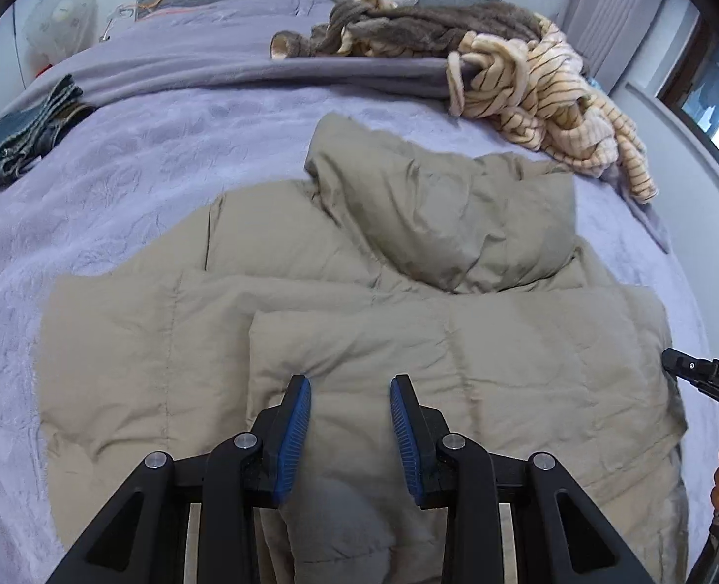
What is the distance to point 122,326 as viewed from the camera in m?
0.11

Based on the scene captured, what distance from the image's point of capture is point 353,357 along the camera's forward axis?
0.13 meters

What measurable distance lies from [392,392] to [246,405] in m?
0.06

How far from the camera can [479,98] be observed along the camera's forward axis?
361mm

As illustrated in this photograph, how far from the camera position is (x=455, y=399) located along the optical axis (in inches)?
5.03

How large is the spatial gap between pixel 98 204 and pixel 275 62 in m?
0.29

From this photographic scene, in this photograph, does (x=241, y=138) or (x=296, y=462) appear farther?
(x=241, y=138)

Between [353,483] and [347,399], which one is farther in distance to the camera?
[347,399]

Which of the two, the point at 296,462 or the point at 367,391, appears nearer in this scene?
the point at 296,462

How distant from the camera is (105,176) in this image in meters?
0.20

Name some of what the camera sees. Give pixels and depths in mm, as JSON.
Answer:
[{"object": "lavender bedspread", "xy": [102, 206], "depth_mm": 184}, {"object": "beige puffer jacket", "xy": [397, 324], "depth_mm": 142}]

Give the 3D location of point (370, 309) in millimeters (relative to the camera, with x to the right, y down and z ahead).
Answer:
(5, 9, 146)

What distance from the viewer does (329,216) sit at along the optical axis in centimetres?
18.2

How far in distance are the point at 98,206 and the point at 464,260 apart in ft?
0.97

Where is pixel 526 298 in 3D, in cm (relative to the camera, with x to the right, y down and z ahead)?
(11.0, 0.3, 17.9)

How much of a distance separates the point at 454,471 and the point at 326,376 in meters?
0.07

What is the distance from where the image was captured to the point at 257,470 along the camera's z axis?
0.07 m

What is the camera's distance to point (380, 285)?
0.18 meters
